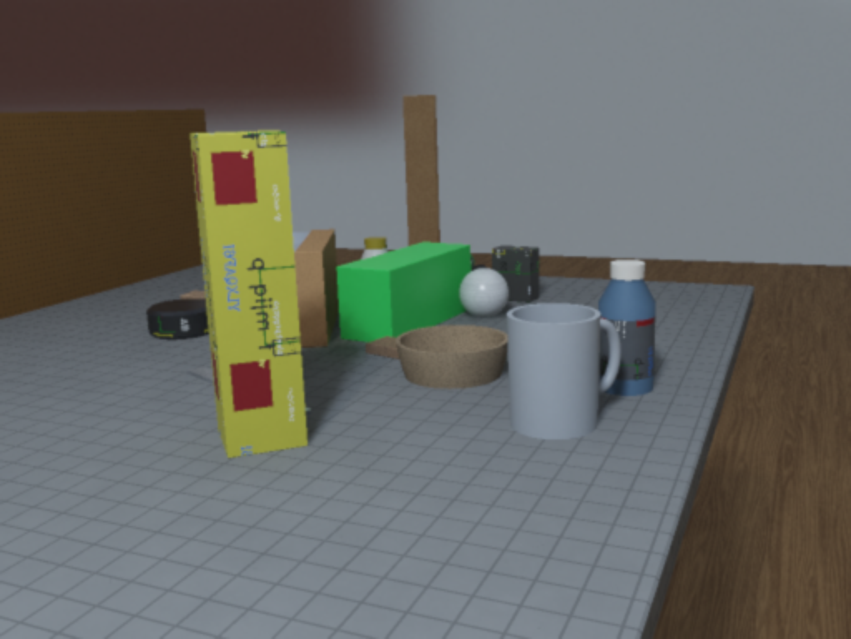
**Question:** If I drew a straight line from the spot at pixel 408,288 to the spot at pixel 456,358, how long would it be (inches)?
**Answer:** 8.5 inches.

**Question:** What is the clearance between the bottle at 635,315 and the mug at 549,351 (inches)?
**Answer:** 1.4 inches.

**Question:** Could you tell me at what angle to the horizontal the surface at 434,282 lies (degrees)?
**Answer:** 90 deg.

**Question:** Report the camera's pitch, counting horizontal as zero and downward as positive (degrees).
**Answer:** 13 deg.

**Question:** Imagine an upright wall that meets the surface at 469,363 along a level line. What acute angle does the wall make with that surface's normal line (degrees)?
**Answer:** 80 deg.

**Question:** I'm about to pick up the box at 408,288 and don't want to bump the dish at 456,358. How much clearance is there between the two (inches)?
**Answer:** 3.1 inches.

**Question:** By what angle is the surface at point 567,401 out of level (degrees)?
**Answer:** 89 deg.

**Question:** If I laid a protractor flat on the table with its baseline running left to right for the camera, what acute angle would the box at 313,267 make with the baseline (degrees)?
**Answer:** 89 deg.

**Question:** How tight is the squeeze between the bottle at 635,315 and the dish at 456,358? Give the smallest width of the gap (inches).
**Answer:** 3.5 inches.

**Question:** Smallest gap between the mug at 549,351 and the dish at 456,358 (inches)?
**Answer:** 3.0 inches.

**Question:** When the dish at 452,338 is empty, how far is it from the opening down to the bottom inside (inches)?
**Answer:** 1.4 inches.

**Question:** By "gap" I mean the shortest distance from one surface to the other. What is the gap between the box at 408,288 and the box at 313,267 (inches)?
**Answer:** 0.5 inches.

